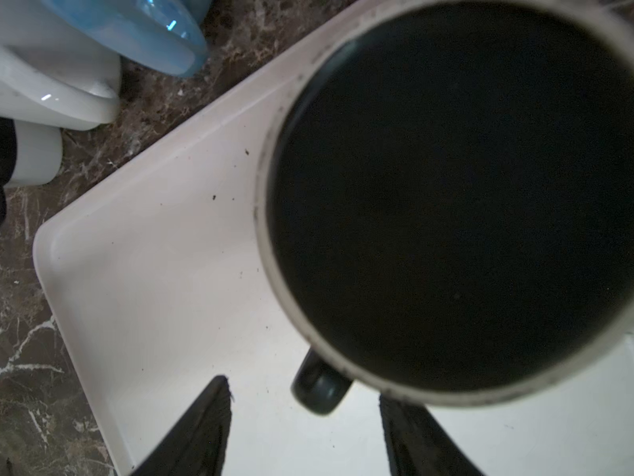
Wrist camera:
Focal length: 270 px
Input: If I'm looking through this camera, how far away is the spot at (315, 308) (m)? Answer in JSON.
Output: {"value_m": 0.07}
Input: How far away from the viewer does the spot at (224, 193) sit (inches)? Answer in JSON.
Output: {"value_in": 7}
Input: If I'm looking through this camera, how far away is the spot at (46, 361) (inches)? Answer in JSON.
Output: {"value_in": 10}
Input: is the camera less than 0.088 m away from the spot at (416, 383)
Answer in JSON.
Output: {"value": true}
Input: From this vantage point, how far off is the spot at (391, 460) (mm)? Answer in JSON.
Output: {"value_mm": 85}
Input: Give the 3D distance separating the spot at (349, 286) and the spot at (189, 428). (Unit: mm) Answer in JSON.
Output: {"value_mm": 54}
